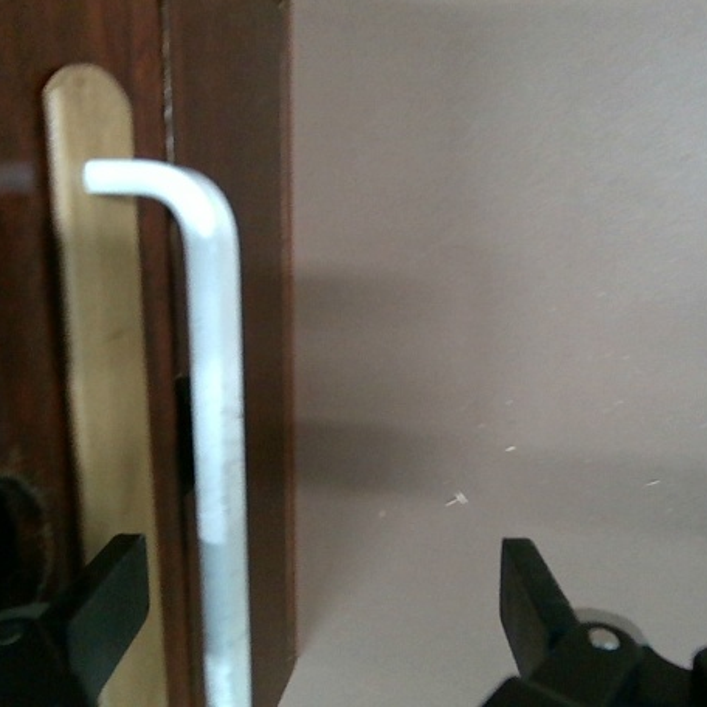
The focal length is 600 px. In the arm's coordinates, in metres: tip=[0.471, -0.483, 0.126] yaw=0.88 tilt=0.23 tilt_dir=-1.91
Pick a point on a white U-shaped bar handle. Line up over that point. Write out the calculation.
White U-shaped bar handle: at (199, 206)
Spot straight below the gripper: (398, 423)
Offset right in the picture ≈ -0.021 m
Offset up in the picture ≈ 0.096 m
Picture right, in the arm's axes = (cos(yaw), sin(yaw)) = (cos(0.88), sin(0.88)) = (0.637, 0.771)
Picture up, in the arm's axes = (-sin(yaw), cos(yaw)) = (-0.771, 0.637)
Move = offset right × picture right + offset up × picture up = -0.021 × (0.637, 0.771) + 0.096 × (-0.771, 0.637) = (-0.087, 0.045) m
Target = tip + move = (0.471, -0.483) + (-0.087, 0.045) = (0.384, -0.438) m
Distance to move = √((-0.087)² + 0.045²) = 0.098 m
Lined up before the move (within 0.02 m)? 0.098 ≥ 0.02, so no
